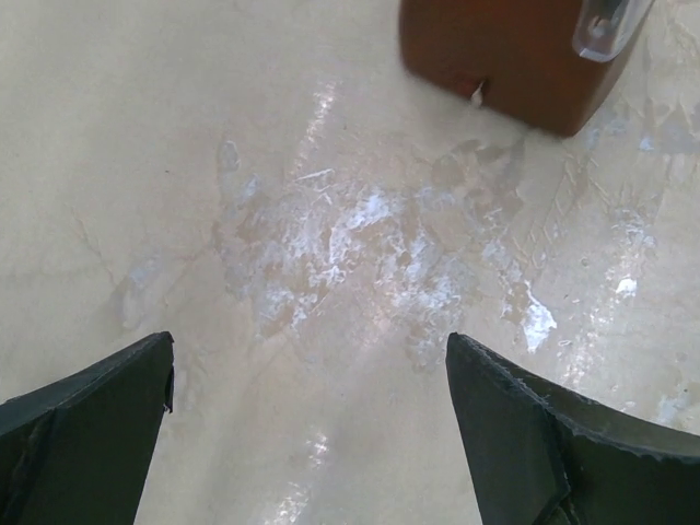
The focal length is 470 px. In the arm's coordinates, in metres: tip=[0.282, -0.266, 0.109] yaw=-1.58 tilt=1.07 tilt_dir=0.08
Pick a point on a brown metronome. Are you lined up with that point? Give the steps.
Brown metronome: pixel (527, 55)
Spot straight below the gripper: (347, 355)
Offset right in the image ≈ 0.089 m
Offset up in the image ≈ 0.128 m
Image right, in the arm's axes = (cos(yaw), sin(yaw)) = (cos(-1.58), sin(-1.58)) = (-0.009, -1.000)
Image up, in the arm's axes = (-sin(yaw), cos(yaw)) = (1.000, -0.009)
Move = offset right · image right + offset up · image up = 0.089 · (-0.009, -1.000) + 0.128 · (1.000, -0.009) = (0.127, -0.090) m
Goal = tip + move = (0.282, -0.266) + (0.127, -0.090) = (0.409, -0.356) m
Length of the move = √(0.127² + (-0.090)²) = 0.156 m
Lined up (within 0.02 m)? 0.156 ≥ 0.02, so no
